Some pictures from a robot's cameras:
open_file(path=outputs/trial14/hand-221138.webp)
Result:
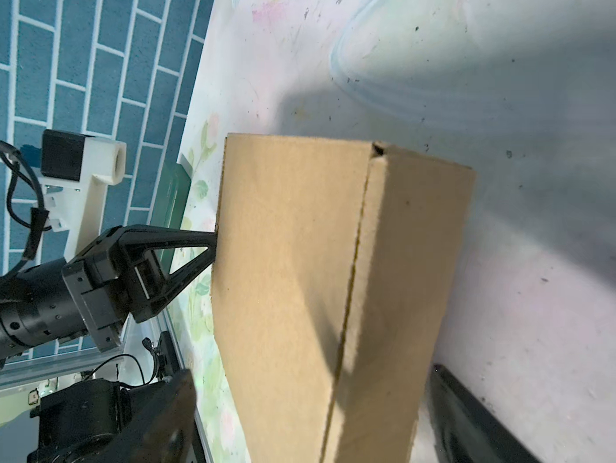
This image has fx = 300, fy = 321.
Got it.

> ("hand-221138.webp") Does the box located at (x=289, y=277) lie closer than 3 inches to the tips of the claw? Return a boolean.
True
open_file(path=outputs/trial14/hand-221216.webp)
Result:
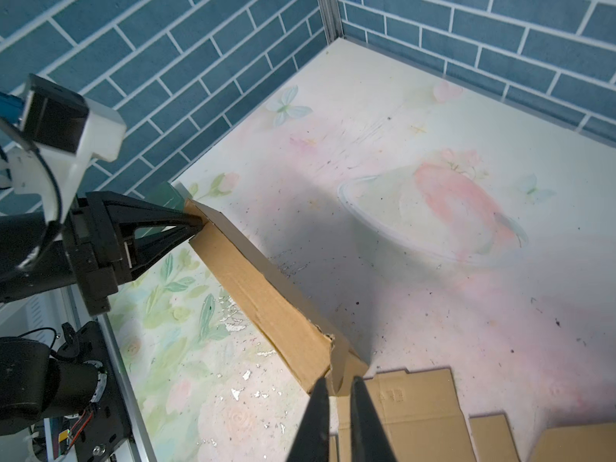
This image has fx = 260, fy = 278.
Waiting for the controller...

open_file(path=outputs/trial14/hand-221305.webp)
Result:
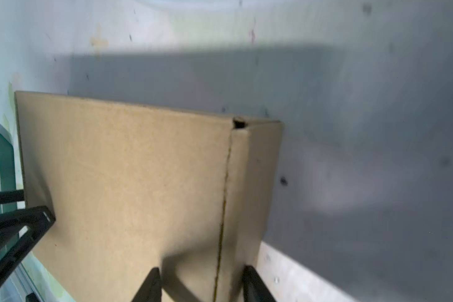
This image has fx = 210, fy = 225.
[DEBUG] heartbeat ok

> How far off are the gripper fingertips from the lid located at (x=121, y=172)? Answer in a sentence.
The Euclidean distance from the gripper fingertips to the lid located at (x=121, y=172) is 2.3 inches.
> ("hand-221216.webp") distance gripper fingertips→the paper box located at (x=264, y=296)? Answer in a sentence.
From the fingertips, the distance to the paper box located at (x=264, y=296) comes to 5.8 inches.
